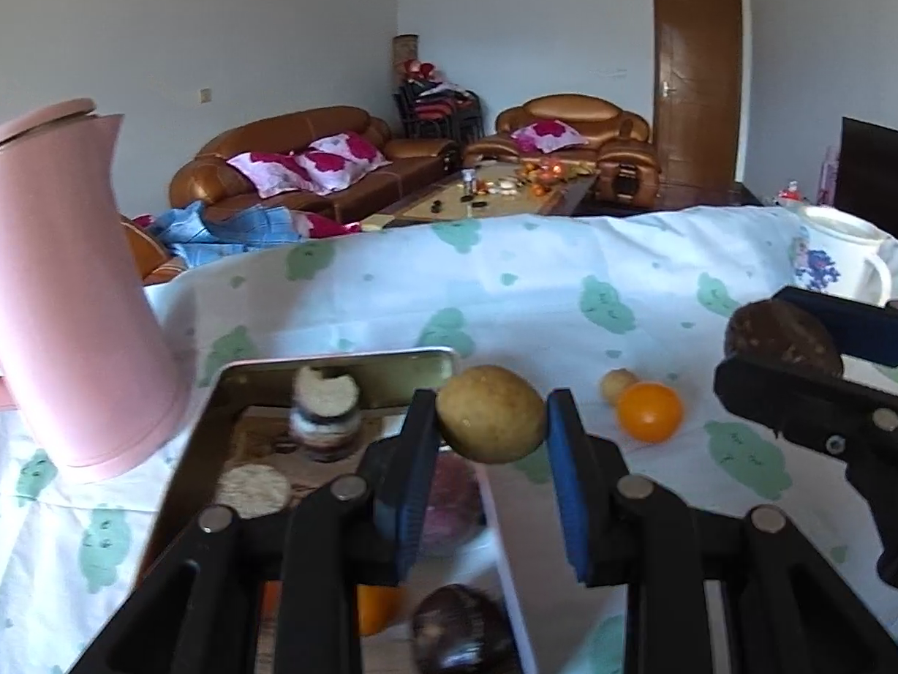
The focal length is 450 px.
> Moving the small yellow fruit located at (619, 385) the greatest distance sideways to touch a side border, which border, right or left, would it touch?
Left.
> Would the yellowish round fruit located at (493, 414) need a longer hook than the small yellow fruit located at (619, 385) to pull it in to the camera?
No.
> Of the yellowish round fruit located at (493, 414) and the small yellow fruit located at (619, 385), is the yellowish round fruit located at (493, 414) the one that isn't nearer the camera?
No.
